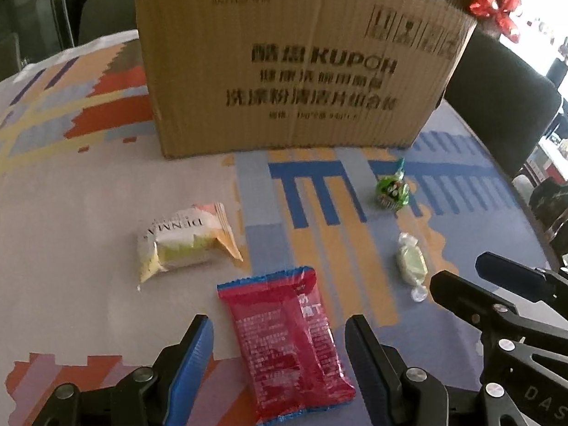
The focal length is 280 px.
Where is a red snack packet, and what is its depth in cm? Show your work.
Location: (281, 322)
Edges: (242, 356), (330, 330)
Span in pixels = √((330 - 242)² + (356 - 330)²) = 92 px
True span ≈ 4.6 cm
Distance from the camera = focal length × true span / span in pixels = 280 × 4.6 / 92 = 14.0 cm
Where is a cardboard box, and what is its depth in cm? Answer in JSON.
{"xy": [260, 53], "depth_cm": 14.1}
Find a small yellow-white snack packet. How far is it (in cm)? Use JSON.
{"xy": [196, 233], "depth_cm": 14.6}
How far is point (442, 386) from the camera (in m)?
0.066
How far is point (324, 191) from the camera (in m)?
0.205
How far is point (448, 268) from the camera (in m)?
0.183
